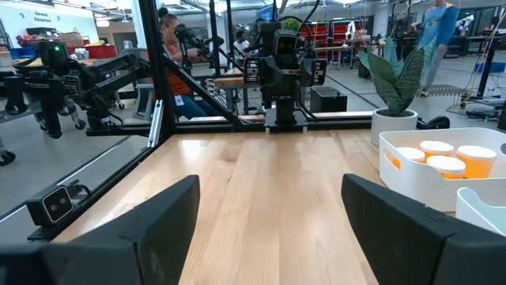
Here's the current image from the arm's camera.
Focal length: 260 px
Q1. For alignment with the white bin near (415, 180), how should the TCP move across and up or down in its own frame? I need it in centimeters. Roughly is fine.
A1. right: 23 cm and down: 13 cm

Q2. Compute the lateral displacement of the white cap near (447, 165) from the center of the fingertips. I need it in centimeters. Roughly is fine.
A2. right: 27 cm

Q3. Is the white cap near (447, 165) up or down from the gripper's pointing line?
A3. down

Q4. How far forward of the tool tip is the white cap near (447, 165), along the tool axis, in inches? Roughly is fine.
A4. roughly 9 in

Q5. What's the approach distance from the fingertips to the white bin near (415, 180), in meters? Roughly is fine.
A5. roughly 0.23 m

